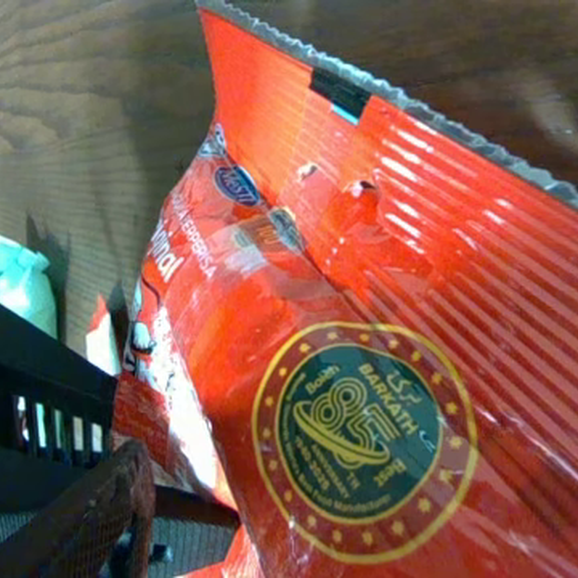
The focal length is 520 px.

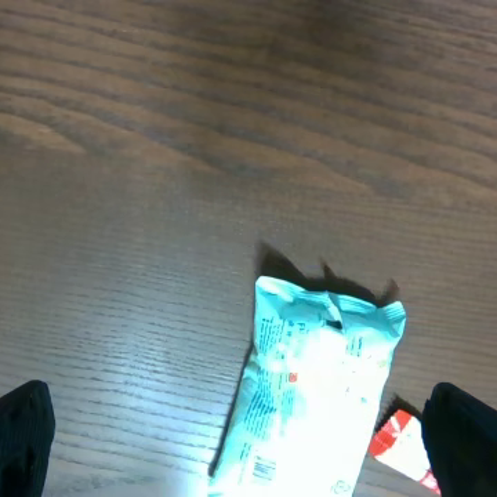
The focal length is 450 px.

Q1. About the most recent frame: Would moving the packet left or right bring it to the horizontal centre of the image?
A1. Left.

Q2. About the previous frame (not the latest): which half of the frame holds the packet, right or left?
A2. Right.

